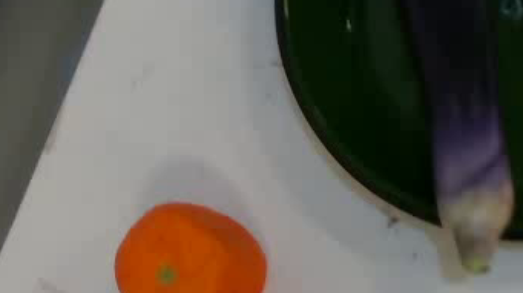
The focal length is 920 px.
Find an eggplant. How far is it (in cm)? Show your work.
Pixel: (451, 59)
Edge pixels: (421, 68), (492, 54)
Size in the image = √((492 − 421)² + (68 − 54)²) = 72 px
Physical size ≈ 3.0 cm
Distance from the camera = focal length × physical size / size in the image = 920 × 3.0 / 72 = 38.3 cm
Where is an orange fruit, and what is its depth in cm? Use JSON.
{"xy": [189, 273], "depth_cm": 39.5}
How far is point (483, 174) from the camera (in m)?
0.373
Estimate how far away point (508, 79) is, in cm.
41.1
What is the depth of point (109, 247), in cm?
46.4
